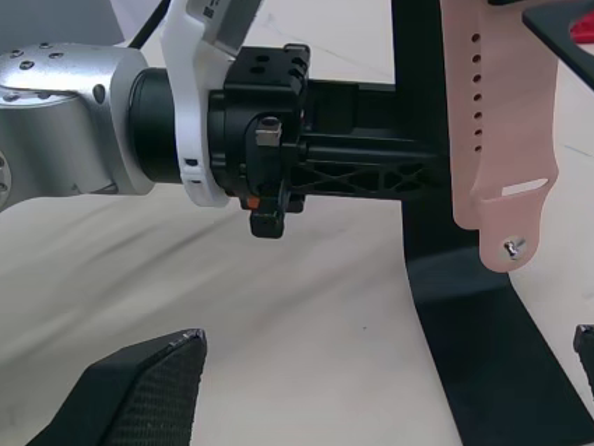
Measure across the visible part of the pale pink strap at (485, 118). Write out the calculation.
Physical span: about 3.7 cm
Endpoints: (449, 121), (552, 114)
Span in pixels = sqrt((552 - 449)^2 + (121 - 114)^2) = 103 px
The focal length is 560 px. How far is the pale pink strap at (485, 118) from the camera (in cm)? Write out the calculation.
Depth = focal length * physical span / span in pixels = 560 * 3.7 / 103 = 20.1 cm
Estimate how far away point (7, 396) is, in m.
0.298
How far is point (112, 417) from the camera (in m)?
0.065
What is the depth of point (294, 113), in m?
0.209
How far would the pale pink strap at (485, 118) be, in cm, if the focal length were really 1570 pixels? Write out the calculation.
Depth = focal length * physical span / span in pixels = 1570 * 3.7 / 103 = 56.4 cm
